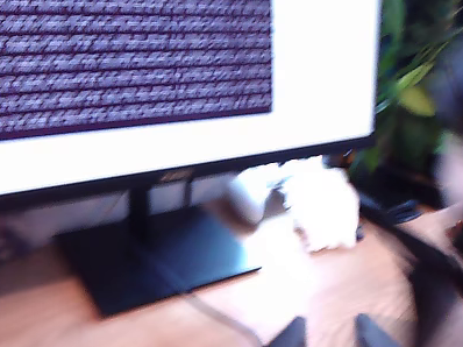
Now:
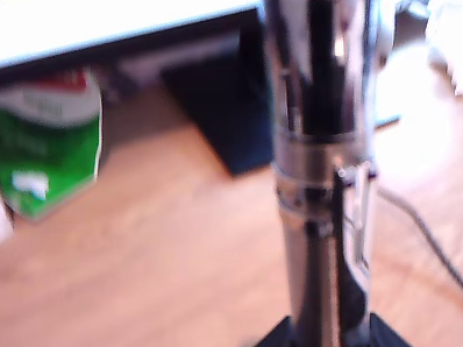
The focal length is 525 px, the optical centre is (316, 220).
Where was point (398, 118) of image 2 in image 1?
[259, 267]
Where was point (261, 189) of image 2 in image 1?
[124, 327]
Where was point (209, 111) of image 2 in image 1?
[91, 265]
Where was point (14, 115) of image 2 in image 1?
out of view
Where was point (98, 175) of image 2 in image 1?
out of view
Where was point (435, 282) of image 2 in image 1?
out of view
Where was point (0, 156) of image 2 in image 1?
out of view
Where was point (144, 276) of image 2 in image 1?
out of view
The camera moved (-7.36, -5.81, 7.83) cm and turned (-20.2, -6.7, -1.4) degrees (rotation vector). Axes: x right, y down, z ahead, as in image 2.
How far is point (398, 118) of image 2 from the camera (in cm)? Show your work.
Match in image 1: (259, 267)
Lens distortion: small
Without the rotation = (259, 267) rotated by (20.2, 6.7, 1.4) degrees = (322, 78)
Parallax in x = 322 - 398 = -76 px
Pixels from centre = 322 - 316 = 6 px
Depth = (focal length * move right - pixels from centre * move ahead) / parallax = (525 * (-7.36) - 6 * 7.83) / (-76) = (-3864 - 46.98) / (-76) = -3910.98 / (-76) = 51.5 cm
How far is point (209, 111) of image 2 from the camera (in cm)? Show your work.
Match in image 1: (91, 265)
Lens distortion: small
Without the rotation = (91, 265) rotated by (20.2, 6.7, 1.4) degrees = (156, 73)
Parallax in x = 156 - 209 = -53 px
Pixels from centre = 156 - 316 = -160 px
Depth = (focal length * move right - pixels from centre * move ahead) / parallax = (525 * (-7.36) - (-160) * 7.83) / (-53) = (-3864 - (-1252.8)) / (-53) = -2611.2 / (-53) = 49.3 cm
